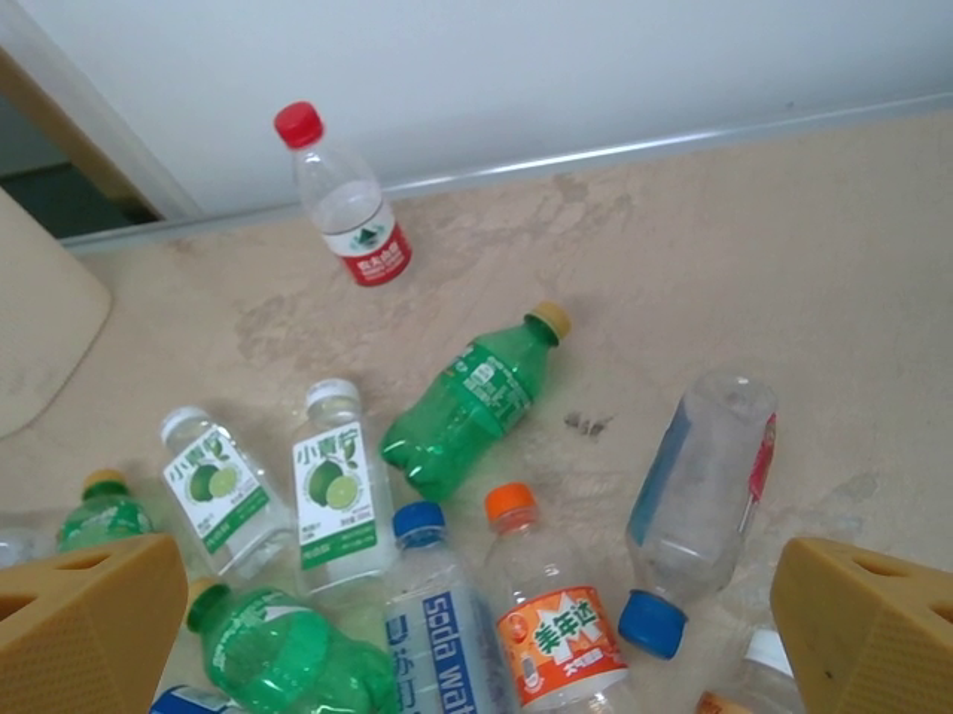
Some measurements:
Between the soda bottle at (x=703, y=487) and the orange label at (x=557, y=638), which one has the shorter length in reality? The orange label
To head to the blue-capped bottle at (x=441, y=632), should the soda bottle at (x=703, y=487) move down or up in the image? Down
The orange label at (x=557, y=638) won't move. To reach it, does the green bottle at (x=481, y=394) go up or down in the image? Down
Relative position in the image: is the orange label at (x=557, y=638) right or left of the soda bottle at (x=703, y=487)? Left
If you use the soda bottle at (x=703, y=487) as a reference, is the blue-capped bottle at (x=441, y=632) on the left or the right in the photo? Left
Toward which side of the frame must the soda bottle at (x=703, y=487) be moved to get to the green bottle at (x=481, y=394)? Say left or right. Left
